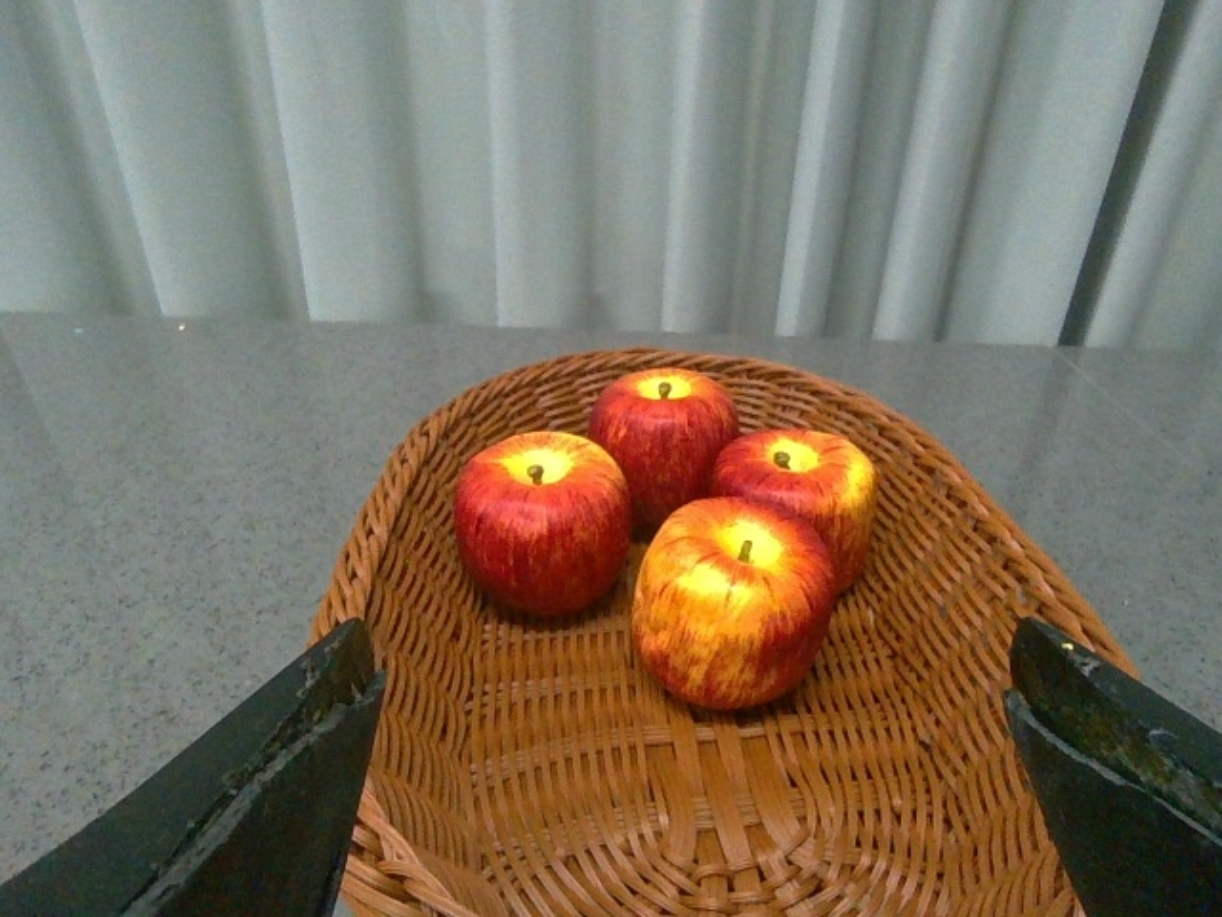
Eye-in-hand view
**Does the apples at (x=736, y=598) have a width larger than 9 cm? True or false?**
false

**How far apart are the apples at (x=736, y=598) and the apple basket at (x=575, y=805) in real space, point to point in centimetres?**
8.2

